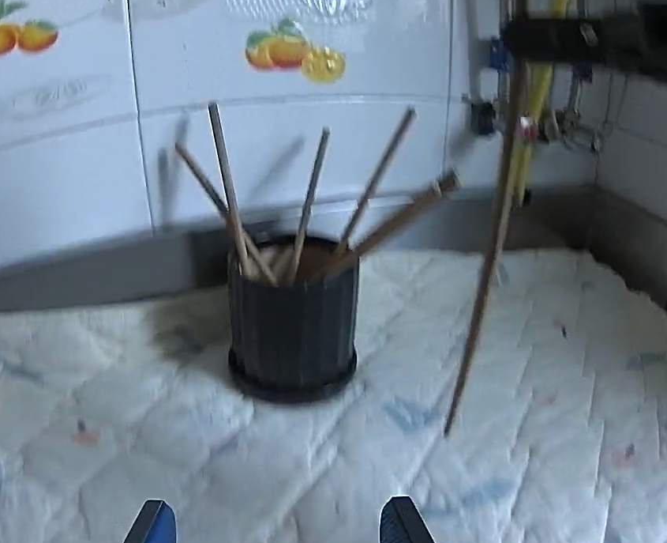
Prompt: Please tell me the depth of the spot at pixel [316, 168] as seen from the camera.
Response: About 44.9 centimeters

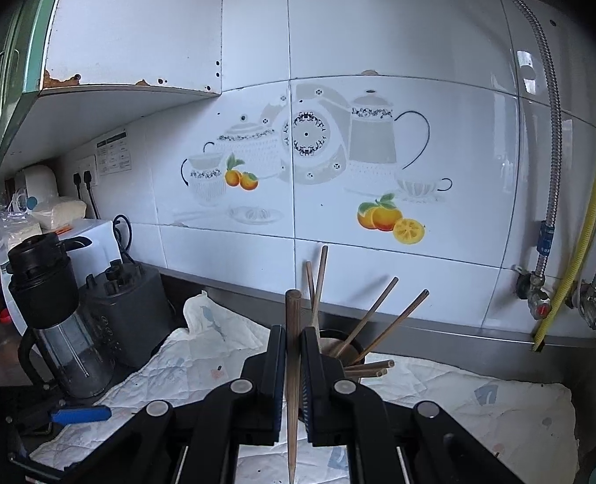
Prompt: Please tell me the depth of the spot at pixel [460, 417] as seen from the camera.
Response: About 30.4 centimeters

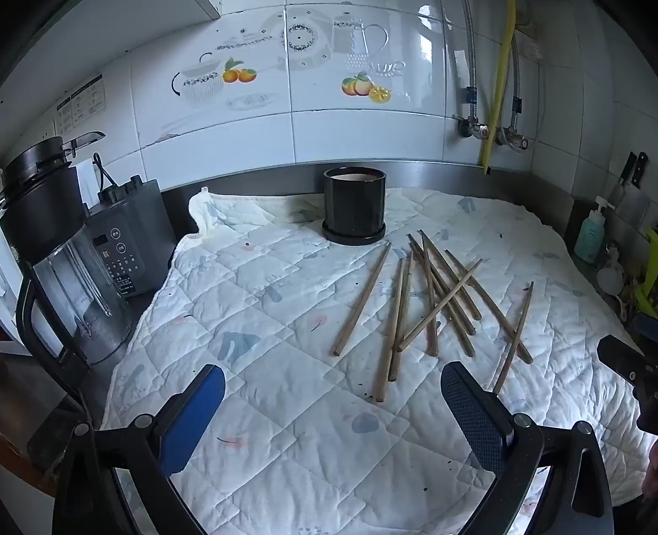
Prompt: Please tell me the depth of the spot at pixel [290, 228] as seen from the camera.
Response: About 49.5 centimeters

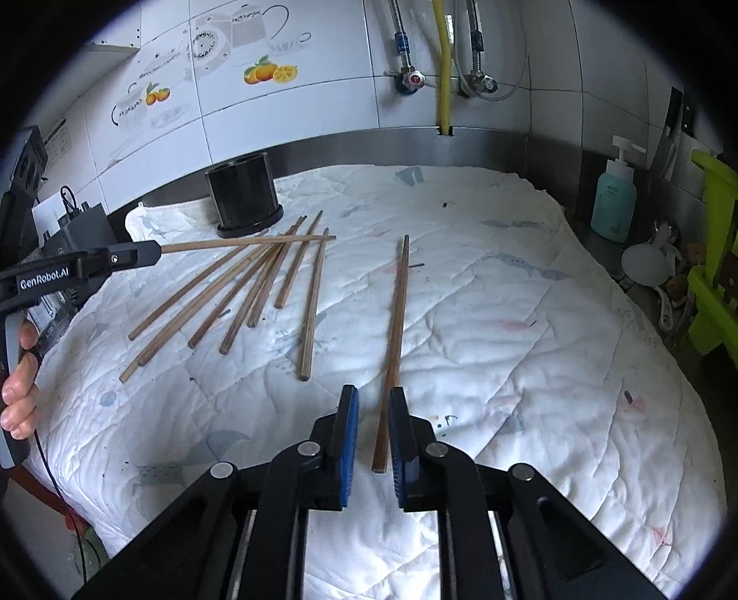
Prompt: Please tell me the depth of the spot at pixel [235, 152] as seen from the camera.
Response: About 43.1 centimeters

